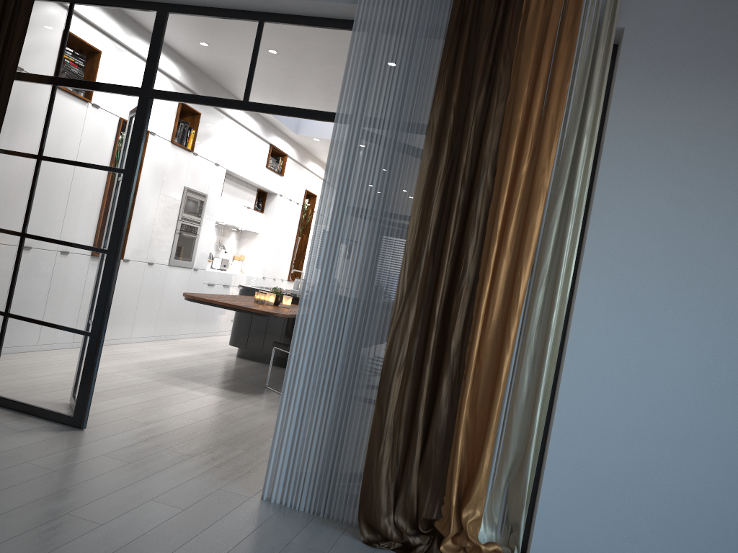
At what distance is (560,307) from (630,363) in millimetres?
416

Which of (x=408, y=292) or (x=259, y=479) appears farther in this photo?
(x=259, y=479)

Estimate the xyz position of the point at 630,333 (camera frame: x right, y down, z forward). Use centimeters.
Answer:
(125, 35, 305)

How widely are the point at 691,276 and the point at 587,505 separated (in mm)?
1192

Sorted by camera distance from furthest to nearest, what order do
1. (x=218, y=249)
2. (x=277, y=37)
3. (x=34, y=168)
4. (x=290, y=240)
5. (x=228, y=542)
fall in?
(x=290, y=240) > (x=218, y=249) > (x=34, y=168) > (x=277, y=37) > (x=228, y=542)

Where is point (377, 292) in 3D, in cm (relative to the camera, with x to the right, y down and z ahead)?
(4, 17, 332)

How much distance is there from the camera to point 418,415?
10.0 ft

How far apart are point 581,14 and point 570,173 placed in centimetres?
80

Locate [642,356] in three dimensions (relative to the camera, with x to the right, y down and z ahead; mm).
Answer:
(1299, 458, 3034)

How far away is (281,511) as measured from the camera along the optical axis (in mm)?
3228

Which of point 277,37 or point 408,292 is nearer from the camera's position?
point 408,292

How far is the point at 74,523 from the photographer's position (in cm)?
267

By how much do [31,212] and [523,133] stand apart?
10.2 ft

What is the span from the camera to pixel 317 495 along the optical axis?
3.30 metres

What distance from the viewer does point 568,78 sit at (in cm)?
313

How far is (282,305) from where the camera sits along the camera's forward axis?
272 inches

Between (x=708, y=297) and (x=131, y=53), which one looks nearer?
(x=708, y=297)

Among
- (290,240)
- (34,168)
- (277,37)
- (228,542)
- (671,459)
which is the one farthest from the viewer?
(290,240)

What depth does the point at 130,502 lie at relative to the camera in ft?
9.78

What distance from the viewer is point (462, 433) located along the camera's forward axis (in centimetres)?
302

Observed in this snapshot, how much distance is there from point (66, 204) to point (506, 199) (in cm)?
276

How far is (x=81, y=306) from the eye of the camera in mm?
3992

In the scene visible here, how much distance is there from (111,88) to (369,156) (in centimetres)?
185
